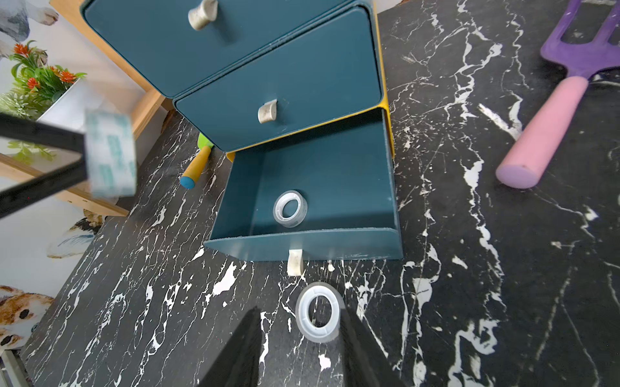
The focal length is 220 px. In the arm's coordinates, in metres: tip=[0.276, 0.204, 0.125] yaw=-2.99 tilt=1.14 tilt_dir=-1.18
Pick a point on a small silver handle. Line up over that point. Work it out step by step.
Small silver handle: pixel (203, 14)
Going straight down, the gripper lands at: (364, 339)
Error right in the image ≈ -0.025 m
Error up in the image ≈ 0.141 m
Image right, in the arm's axes = (cos(yaw), sin(yaw)) = (cos(-2.99), sin(-2.99)) = (-0.989, -0.151)
Image up, in the arm's axes = (-sin(yaw), cos(yaw)) = (0.151, -0.989)
Move = error right × image right + error up × image up = -0.025 × (-0.989, -0.151) + 0.141 × (0.151, -0.989) = (0.046, -0.136) m
New position = tip + move = (0.276, 0.204) + (0.046, -0.136) = (0.322, 0.068) m
Distance to move = √(0.046² + (-0.136)²) = 0.144 m
Lined up to begin with (within 0.02 m)? 0.144 ≥ 0.02, so no
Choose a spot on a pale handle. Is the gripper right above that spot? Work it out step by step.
Pale handle: pixel (521, 168)
Going straight down, the gripper lands at: (364, 339)
Error right in the image ≈ 0.141 m
Error up in the image ≈ 0.098 m
Image right, in the arm's axes = (cos(yaw), sin(yaw)) = (cos(-2.99), sin(-2.99)) = (-0.989, -0.151)
Image up, in the arm's axes = (-sin(yaw), cos(yaw)) = (0.151, -0.989)
Move = error right × image right + error up × image up = 0.141 × (-0.989, -0.151) + 0.098 × (0.151, -0.989) = (-0.125, -0.118) m
New position = tip + move = (0.276, 0.204) + (-0.125, -0.118) = (0.151, 0.086) m
Distance to move = √((-0.125)² + (-0.118)²) = 0.172 m
Lined up (within 0.02 m)? 0.172 ≥ 0.02, so no
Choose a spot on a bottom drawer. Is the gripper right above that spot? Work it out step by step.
Bottom drawer: pixel (332, 162)
Going straight down, the gripper lands at: (364, 339)
Error right in the image ≈ -0.008 m
Error up in the image ≈ 0.181 m
Image right, in the arm's axes = (cos(yaw), sin(yaw)) = (cos(-2.99), sin(-2.99)) = (-0.989, -0.151)
Image up, in the arm's axes = (-sin(yaw), cos(yaw)) = (0.151, -0.989)
Move = error right × image right + error up × image up = -0.008 × (-0.989, -0.151) + 0.181 × (0.151, -0.989) = (0.035, -0.178) m
New position = tip + move = (0.276, 0.204) + (0.035, -0.178) = (0.311, 0.026) m
Distance to move = √(0.035² + (-0.178)²) = 0.181 m
Lined up (within 0.02 m)? 0.181 ≥ 0.02, so no
